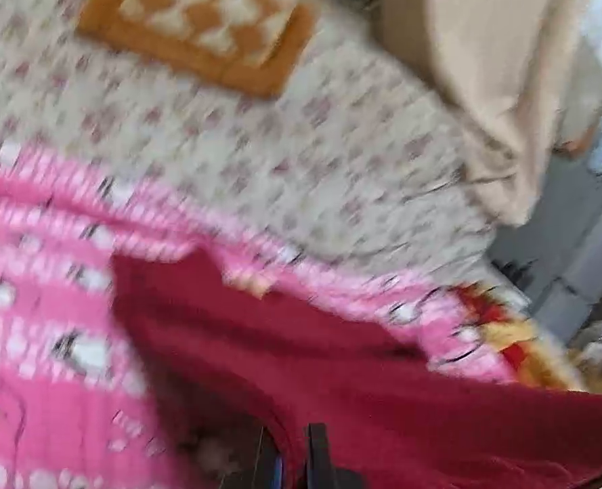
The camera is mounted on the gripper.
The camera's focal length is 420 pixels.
**How far is the surface at (438, 193) from me, looking through this camera? I need it in inches.**
38.5 inches

**What is the distance between the camera and the surface at (445, 261)? I need it in inches.**
38.7 inches

**Which is at a greater distance from the camera, the surface at (126, 124) or the surface at (106, 326)?**
The surface at (126, 124)

